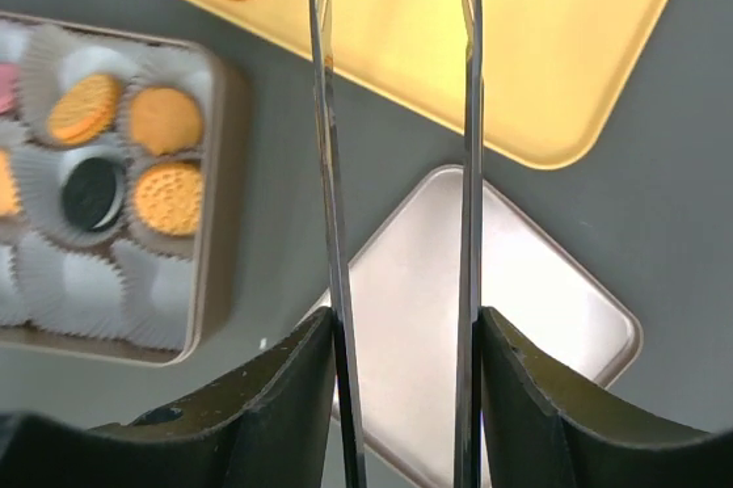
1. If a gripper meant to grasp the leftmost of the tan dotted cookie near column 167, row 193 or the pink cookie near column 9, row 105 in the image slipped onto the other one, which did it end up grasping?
the tan dotted cookie
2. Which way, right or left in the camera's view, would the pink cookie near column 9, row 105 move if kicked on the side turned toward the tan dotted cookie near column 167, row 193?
left
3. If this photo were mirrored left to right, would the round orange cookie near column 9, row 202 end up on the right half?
yes
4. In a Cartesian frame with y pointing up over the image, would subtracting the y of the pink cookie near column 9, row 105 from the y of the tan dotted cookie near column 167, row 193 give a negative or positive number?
negative
